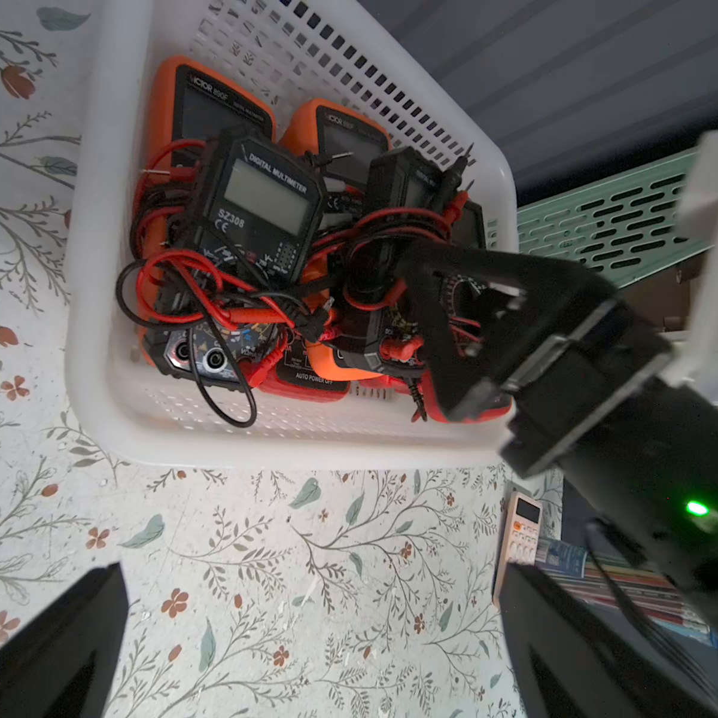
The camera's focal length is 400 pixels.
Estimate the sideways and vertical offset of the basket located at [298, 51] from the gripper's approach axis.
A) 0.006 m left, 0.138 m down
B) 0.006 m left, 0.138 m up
B)
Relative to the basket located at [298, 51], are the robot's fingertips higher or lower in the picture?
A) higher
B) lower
B)
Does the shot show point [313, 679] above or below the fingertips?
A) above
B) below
B)
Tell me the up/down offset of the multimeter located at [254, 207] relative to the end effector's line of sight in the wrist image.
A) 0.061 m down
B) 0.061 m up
B)
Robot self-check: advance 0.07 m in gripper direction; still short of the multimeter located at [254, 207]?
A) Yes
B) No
A)
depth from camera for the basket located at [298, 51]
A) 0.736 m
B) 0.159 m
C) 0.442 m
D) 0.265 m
D)
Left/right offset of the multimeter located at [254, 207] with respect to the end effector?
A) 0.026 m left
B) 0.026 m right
A)
